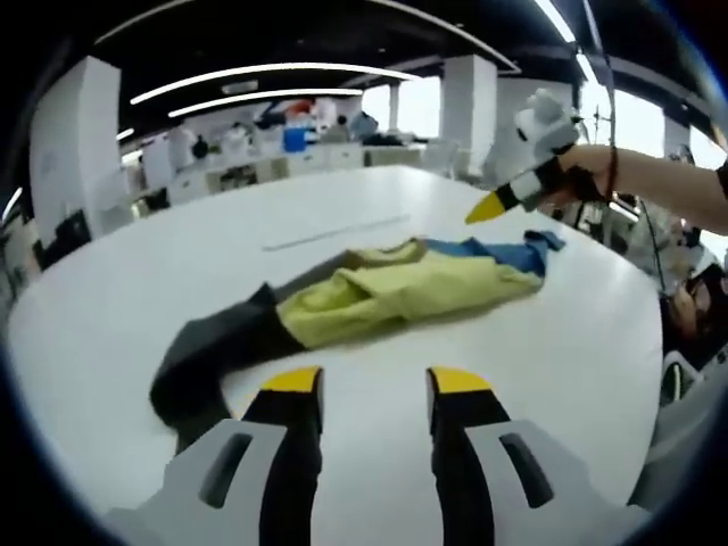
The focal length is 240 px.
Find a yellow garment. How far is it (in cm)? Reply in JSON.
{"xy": [339, 307], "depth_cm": 22.5}
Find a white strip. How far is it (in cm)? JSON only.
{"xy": [284, 91], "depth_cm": 442.3}
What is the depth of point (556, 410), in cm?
13.9
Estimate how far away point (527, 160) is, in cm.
323.1
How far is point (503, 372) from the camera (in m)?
0.184
